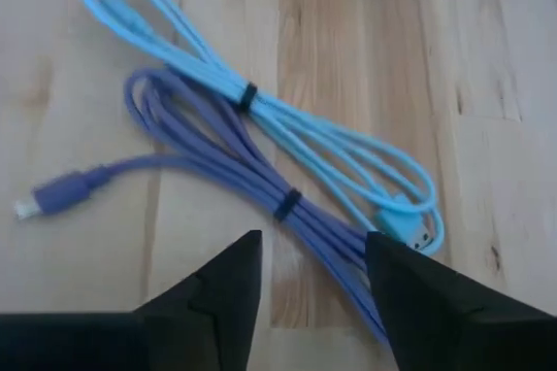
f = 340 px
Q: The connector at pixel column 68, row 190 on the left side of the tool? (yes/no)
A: yes
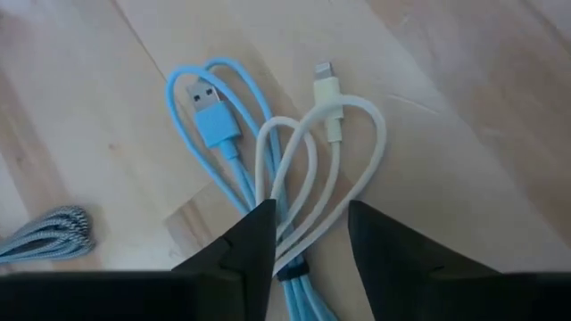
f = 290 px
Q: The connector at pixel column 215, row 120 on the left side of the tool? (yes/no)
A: yes
